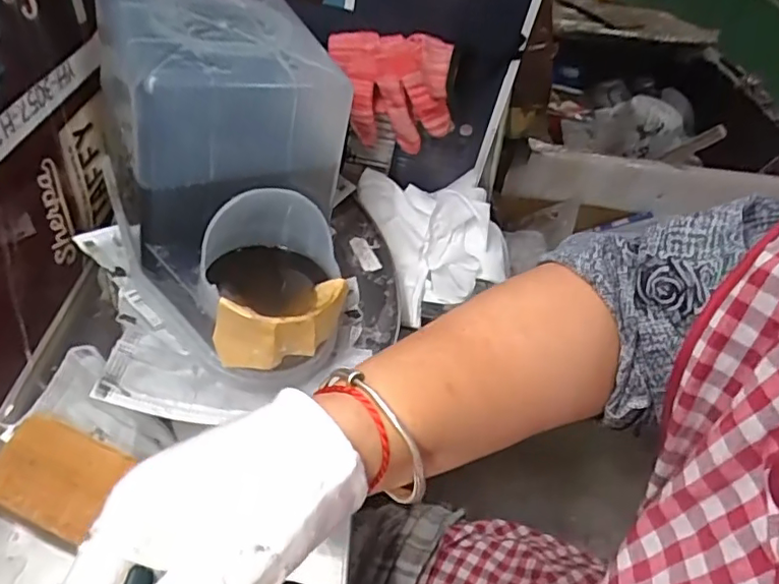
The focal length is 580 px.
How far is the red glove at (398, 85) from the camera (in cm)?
48.0
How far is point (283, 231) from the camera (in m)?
0.321
